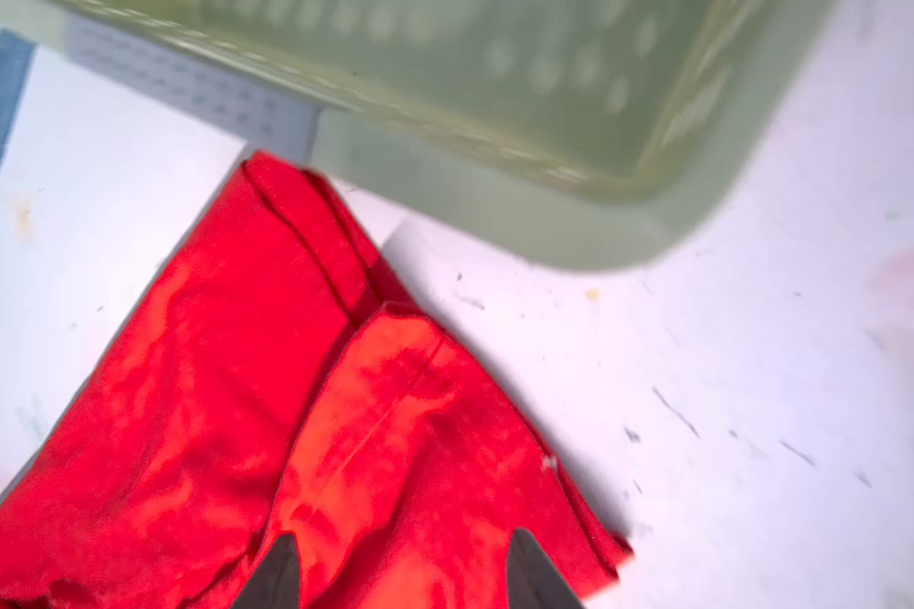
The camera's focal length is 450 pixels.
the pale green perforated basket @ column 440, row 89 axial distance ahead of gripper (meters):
0.104
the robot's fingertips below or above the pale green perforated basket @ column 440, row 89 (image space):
below
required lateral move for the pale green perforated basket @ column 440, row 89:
right
